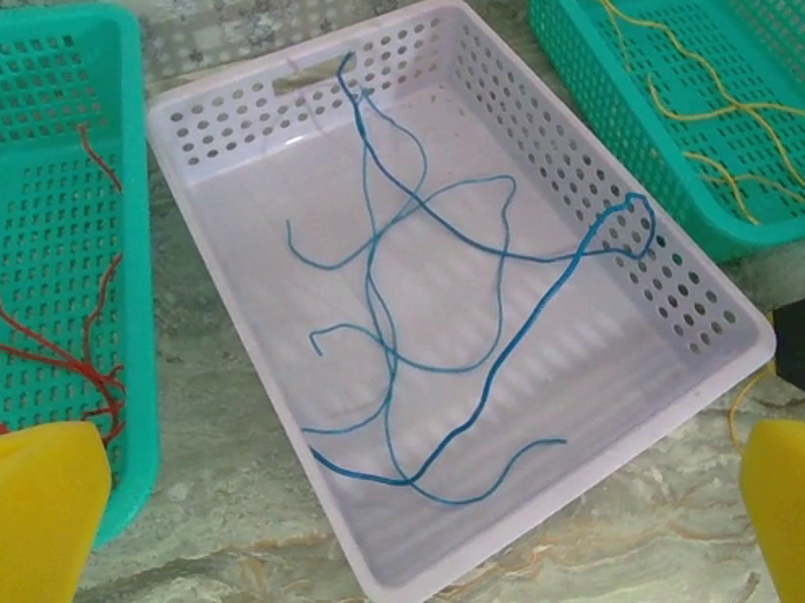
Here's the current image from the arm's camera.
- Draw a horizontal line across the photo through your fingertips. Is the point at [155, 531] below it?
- yes
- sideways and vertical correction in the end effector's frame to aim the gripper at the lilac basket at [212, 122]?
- left 14.4 cm, down 5.8 cm
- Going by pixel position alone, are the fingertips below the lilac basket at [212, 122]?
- yes
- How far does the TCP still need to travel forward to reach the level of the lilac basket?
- roughly 35.6 cm
